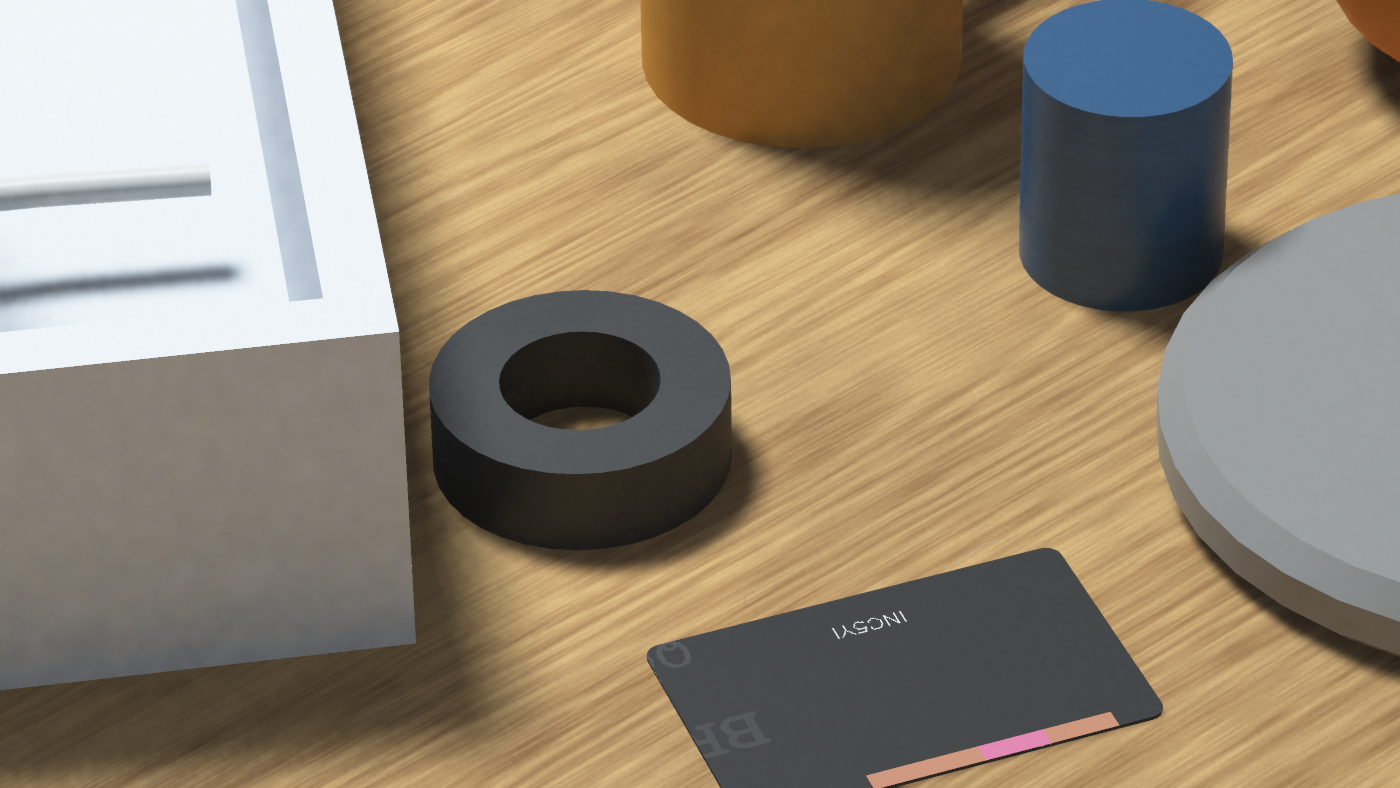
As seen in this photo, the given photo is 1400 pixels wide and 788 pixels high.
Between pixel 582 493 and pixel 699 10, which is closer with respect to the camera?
pixel 582 493

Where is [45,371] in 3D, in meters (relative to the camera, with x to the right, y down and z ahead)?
(-0.120, -0.004, 1.100)

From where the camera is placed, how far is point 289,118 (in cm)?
116.3

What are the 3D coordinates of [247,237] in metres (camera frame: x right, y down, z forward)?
(-0.094, -0.033, 1.254)

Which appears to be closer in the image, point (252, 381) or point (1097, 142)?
point (252, 381)

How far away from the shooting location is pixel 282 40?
1.184 meters

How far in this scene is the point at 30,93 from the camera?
4.254ft

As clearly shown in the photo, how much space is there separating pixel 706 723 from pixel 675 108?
0.662 feet

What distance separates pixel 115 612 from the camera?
1.137 m

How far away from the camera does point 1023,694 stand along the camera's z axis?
1138 millimetres

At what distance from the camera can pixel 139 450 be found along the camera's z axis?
1115 millimetres

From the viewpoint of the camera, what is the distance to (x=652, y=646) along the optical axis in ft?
3.779

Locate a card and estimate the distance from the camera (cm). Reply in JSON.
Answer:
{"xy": [906, 680], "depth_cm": 114.2}

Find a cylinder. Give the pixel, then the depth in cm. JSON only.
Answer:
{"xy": [1124, 154], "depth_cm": 121.0}

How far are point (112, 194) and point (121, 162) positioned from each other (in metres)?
0.044

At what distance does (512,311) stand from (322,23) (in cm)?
7.0

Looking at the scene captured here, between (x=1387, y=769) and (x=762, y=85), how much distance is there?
23.4 cm

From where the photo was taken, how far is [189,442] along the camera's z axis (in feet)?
3.660
